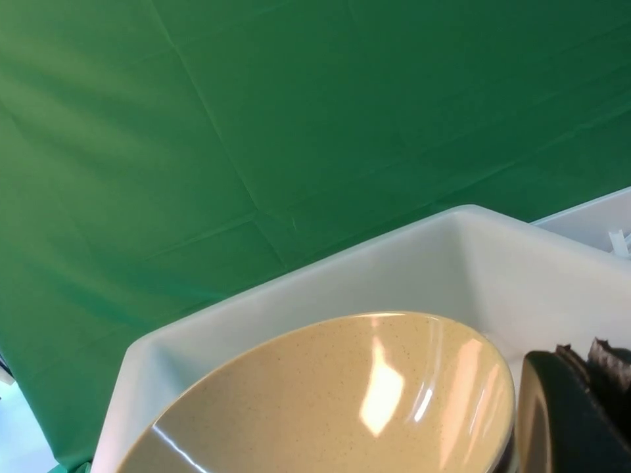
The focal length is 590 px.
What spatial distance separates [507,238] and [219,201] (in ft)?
1.025

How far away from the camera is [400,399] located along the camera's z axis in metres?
0.380

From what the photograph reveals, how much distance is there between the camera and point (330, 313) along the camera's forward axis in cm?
64.5

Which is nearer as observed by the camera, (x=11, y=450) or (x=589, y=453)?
(x=589, y=453)

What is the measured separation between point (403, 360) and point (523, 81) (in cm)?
42.3

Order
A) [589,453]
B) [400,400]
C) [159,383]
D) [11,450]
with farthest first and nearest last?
[11,450] > [159,383] > [400,400] > [589,453]

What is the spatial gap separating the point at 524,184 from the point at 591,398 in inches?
25.45

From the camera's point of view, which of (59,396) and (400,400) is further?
(59,396)

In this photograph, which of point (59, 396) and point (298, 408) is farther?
point (59, 396)

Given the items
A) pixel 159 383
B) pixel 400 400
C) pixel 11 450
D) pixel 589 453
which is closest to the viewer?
pixel 589 453

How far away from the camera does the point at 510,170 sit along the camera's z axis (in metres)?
0.692

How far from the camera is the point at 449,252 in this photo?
0.651m

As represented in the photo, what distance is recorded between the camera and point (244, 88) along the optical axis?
25.25 inches

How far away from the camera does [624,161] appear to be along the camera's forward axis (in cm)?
70.4

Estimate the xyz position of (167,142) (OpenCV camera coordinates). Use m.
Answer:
(-0.157, -0.101, 0.647)

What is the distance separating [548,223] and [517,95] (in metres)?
0.153

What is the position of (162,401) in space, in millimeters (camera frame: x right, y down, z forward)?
(-139, 150, 548)

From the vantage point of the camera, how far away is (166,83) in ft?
2.076

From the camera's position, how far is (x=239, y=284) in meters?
0.691

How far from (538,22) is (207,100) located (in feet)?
1.231

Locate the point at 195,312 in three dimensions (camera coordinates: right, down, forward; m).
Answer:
(-0.138, 0.088, 0.693)

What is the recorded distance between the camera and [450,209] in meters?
0.672
